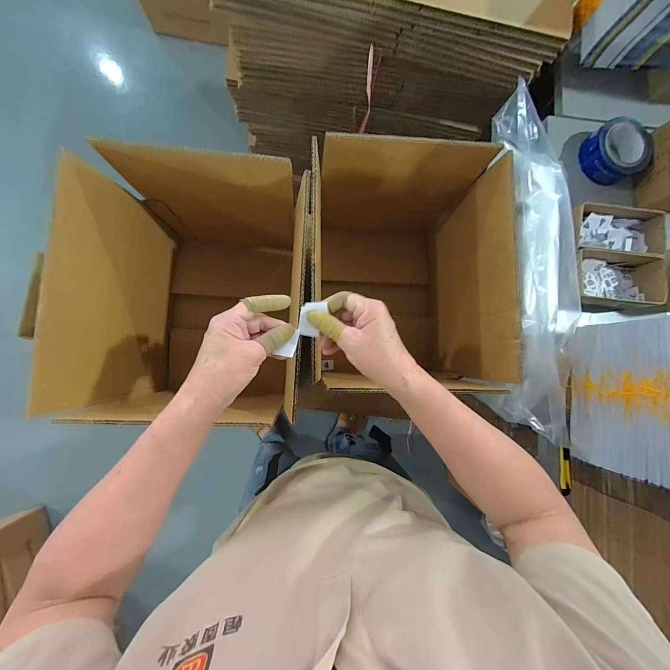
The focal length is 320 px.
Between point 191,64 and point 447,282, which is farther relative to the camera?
point 191,64

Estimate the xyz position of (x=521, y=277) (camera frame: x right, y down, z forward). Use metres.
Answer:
(0.275, -0.085, 0.463)

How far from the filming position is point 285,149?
94.4 centimetres

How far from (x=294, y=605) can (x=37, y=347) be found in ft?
1.45

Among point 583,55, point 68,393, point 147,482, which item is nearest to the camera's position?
point 147,482

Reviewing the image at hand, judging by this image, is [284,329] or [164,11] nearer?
[284,329]

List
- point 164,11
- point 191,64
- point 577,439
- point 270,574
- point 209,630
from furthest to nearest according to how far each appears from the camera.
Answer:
point 191,64
point 164,11
point 577,439
point 270,574
point 209,630

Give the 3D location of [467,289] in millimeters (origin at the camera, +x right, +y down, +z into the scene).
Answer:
(250, -86, 595)

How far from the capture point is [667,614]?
1.434ft

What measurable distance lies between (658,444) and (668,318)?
0.17 meters

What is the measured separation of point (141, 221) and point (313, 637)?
2.082ft

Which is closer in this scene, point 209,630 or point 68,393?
point 209,630

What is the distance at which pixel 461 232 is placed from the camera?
615 millimetres

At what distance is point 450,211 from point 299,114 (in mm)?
487

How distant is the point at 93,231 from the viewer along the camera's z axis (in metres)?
0.47

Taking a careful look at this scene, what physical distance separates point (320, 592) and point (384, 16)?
2.674ft

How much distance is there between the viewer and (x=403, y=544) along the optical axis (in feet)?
0.92

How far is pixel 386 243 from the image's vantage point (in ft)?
2.43

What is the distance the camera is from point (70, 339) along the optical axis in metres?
0.46

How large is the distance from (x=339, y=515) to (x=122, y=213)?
0.56 meters

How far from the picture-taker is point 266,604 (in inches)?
8.87

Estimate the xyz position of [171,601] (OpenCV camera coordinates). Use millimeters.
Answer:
(-126, 206, 246)

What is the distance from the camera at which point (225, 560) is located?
0.916 feet
